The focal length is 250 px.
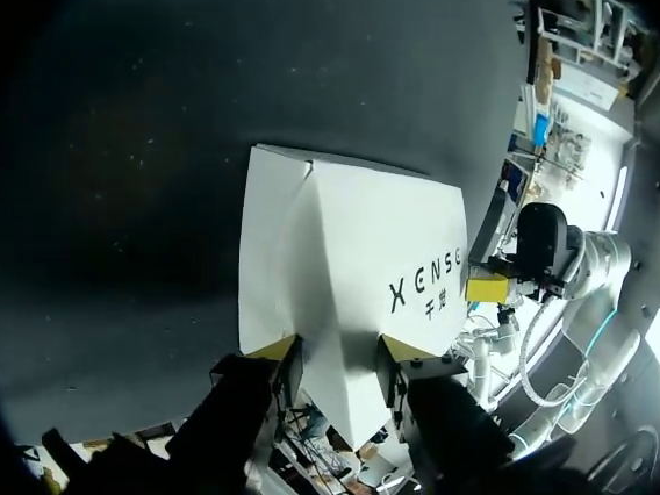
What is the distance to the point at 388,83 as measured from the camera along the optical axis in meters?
0.142

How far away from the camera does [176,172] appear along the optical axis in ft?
0.286

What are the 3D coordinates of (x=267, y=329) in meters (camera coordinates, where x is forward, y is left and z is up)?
(0.127, 0.035, -0.045)

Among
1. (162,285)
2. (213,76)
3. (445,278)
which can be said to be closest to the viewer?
(213,76)

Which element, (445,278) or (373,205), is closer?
(373,205)

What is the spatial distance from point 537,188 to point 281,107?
4744mm

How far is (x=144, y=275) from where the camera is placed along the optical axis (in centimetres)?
9.4

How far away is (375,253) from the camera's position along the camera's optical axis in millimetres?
110

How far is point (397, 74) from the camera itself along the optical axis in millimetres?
143

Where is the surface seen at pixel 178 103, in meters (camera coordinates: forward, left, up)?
(0.073, 0.062, 0.059)

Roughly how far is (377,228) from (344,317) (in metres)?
0.043

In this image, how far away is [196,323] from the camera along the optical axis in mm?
127

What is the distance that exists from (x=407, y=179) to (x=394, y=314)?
0.249 feet

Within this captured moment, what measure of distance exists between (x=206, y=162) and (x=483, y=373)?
1.509 m

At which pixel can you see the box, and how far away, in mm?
[353, 257], 100 mm

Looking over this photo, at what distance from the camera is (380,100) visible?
0.477ft

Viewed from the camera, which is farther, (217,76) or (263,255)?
(263,255)

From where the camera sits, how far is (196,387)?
0.144 metres
